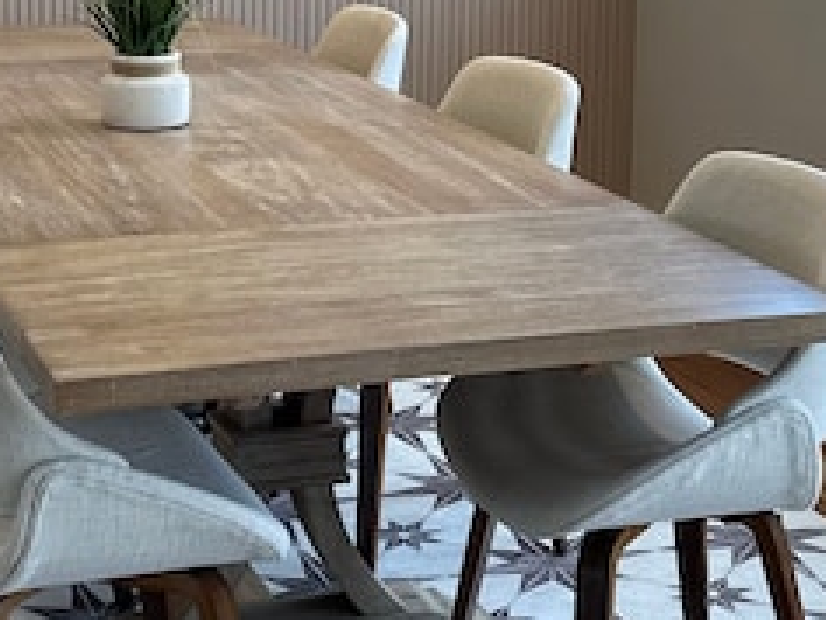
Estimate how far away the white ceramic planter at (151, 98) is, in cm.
338.5
